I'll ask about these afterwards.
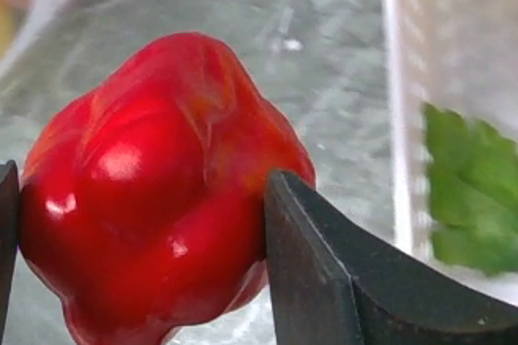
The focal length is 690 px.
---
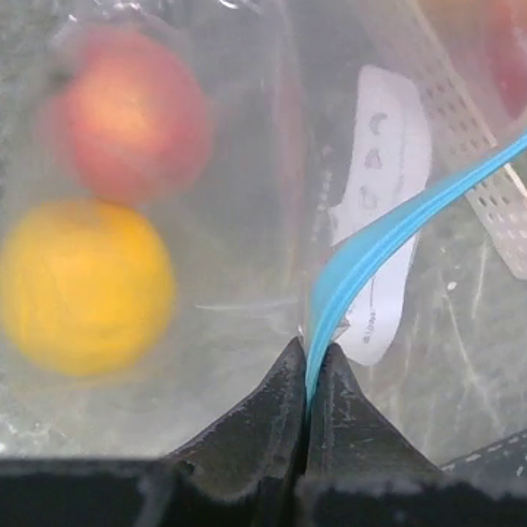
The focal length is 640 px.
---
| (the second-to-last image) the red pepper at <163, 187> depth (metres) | 0.127 |
